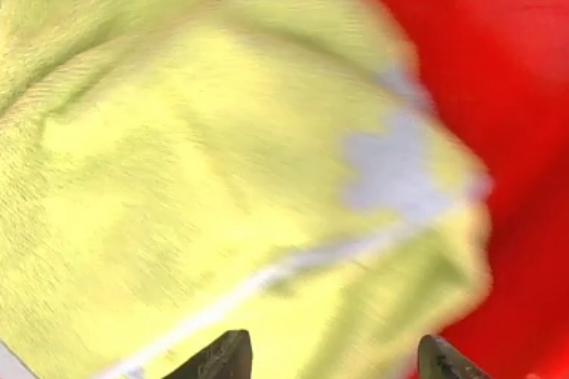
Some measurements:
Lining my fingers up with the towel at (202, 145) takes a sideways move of 4.8cm to the left.
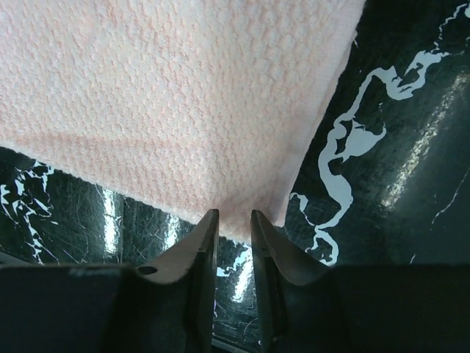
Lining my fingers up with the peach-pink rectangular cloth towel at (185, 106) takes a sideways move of 2.3cm to the left.
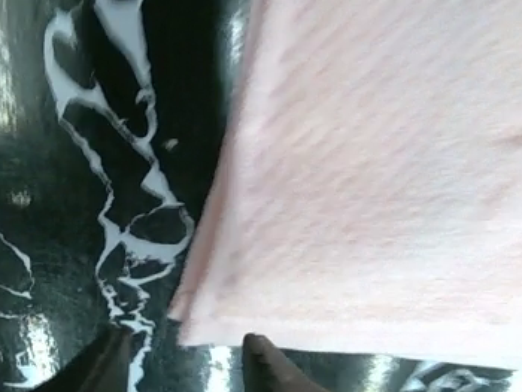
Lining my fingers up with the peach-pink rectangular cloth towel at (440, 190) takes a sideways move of 7.1cm to the right.
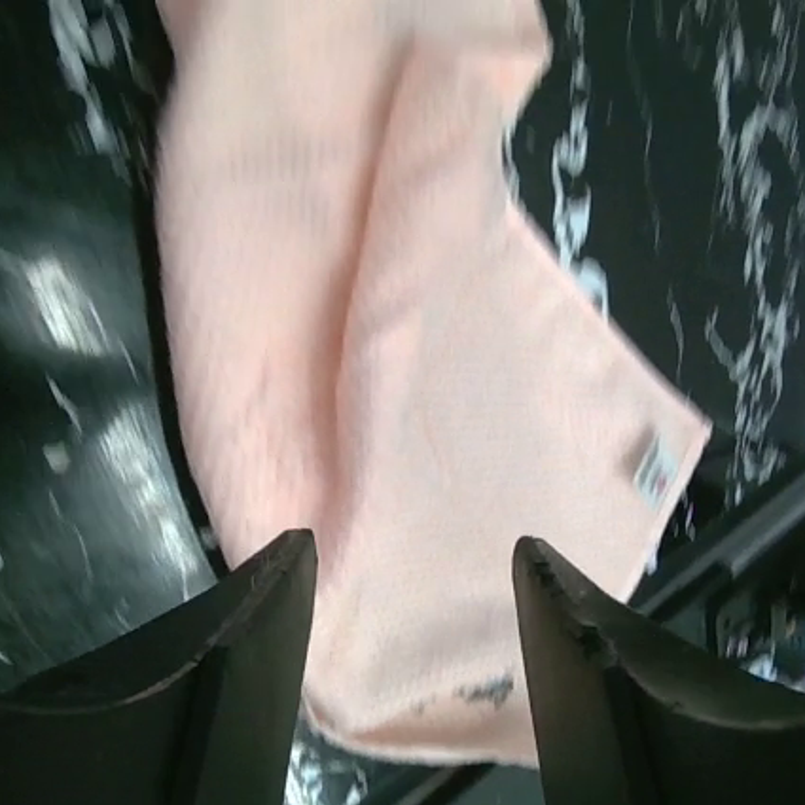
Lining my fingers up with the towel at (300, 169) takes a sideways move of 3.8cm to the left.
